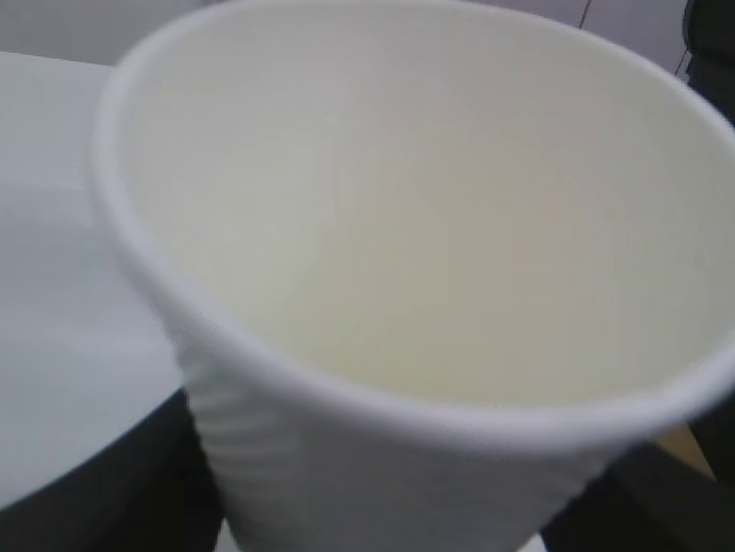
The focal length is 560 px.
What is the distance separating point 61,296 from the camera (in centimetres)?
25.6

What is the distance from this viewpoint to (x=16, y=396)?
0.695 ft

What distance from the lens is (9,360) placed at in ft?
0.734

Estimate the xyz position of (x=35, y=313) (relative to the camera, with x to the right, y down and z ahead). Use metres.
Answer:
(-0.143, 0.024, 0.246)

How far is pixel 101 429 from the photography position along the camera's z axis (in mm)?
207

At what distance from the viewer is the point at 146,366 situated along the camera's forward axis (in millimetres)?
233

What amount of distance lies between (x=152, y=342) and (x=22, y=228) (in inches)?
4.20

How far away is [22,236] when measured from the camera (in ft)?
0.929

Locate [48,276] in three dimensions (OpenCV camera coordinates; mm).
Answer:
(-148, 9, 265)

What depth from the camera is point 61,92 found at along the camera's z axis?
16.35 inches

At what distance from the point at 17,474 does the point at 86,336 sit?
0.065 m

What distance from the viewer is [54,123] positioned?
377mm

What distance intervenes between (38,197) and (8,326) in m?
0.100

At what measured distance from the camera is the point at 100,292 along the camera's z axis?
10.32 inches

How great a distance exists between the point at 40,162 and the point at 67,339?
152 millimetres

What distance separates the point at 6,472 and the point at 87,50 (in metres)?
0.506

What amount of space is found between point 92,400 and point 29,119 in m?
0.247

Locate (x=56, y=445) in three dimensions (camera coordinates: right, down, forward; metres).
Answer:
(-0.109, 0.066, 0.200)
